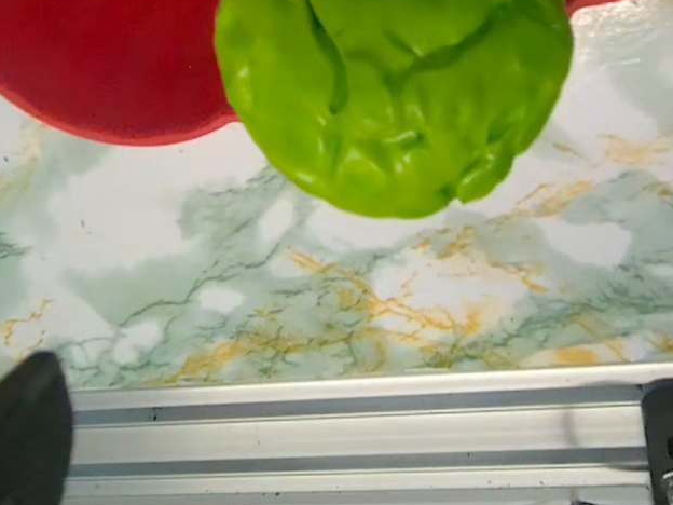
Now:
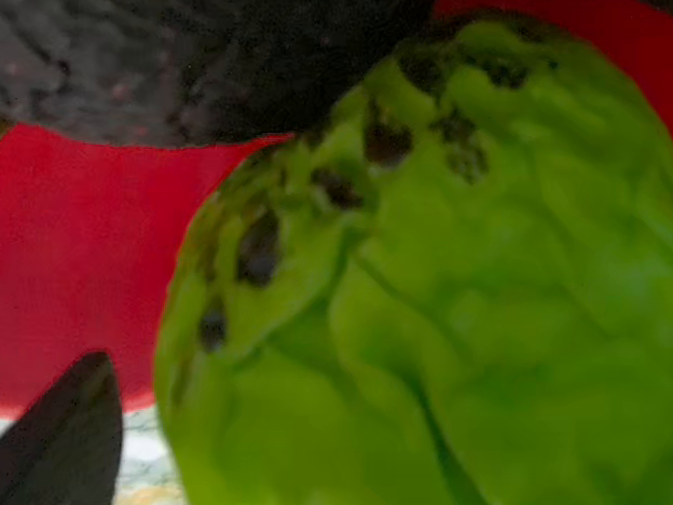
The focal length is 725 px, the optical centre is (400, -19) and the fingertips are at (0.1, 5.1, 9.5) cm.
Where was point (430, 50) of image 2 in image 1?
out of view
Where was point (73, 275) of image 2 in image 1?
[174, 56]
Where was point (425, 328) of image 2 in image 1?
out of view
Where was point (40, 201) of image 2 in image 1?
out of view
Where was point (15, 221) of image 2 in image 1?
[145, 10]
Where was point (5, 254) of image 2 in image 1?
[137, 38]
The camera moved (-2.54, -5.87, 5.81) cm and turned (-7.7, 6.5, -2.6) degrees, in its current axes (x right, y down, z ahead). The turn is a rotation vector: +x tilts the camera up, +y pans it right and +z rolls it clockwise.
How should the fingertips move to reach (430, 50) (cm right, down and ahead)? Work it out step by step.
Match in image 1: out of view, so can't triangulate
Estimated depth ≈ 8.3 cm
Right of the camera = (x − centre x) × depth / focal length = (430 − 400) × 8.3 / 725 = 0.3 cm
Down from the camera = (y − centre y) × depth / focal length = (50 − (-19)) × 8.3 / 725 = 0.8 cm
From the fingertips = (right, down, depth) − fingertips = (0.3, 0.8, 8.3) − (0.1, 5.1, 9.5) = (0.2, -4.3, -1.2) cm
Between the fingers? no
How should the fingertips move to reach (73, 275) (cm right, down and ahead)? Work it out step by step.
Match in image 1: (174, 56)
Lens distortion: small
With the camera's turn undone = (174, 56) rotated by (7.7, -6.5, 2.6) degrees = (80, -53)
Parallax in y = -53 − 275 = -328 px
Pixels from centre = -53 − (-19) = -34 px
Depth = (focal length × move down − pixels from centre × move ahead) / parallax = (725 × (-5.87) − (-34) × 5.81) / (-328) = (-4255.75 − (-197.54)) / (-328) = -4058.21 / (-328) = 12.4 cm
Right of the camera ≈ -5.6 cm
Down from the camera ≈ 4.7 cm
From the fingertips = (right, down, depth) − fingertips = (-5.6, 4.7, 12.4) − (0.1, 5.1, 9.5) = (-5.7, -0.4, 2.9) cm
Between the fingers? no
